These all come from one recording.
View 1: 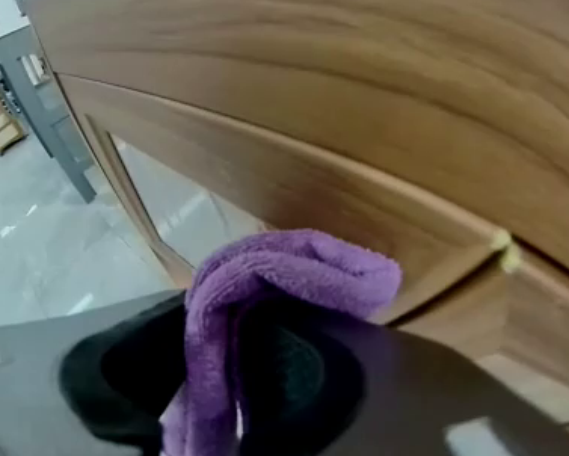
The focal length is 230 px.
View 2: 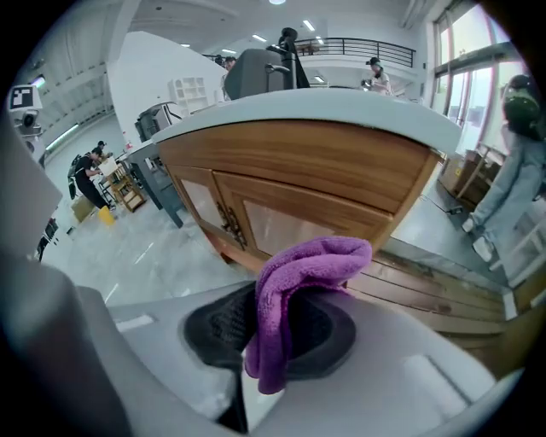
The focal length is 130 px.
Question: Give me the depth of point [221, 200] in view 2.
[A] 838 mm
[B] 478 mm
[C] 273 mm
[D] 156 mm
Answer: C

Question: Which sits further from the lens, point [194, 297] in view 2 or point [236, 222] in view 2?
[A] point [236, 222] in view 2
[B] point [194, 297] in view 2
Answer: A

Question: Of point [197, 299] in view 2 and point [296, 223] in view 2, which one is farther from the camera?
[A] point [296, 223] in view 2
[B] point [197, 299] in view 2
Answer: A

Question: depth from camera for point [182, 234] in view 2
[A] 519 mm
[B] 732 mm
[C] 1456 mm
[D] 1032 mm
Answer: D

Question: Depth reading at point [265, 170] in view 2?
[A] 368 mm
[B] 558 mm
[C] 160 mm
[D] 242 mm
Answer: C

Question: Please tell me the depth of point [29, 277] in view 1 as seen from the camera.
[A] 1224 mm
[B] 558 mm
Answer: B

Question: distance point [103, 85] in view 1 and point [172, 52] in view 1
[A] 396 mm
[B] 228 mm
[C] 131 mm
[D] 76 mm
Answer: D

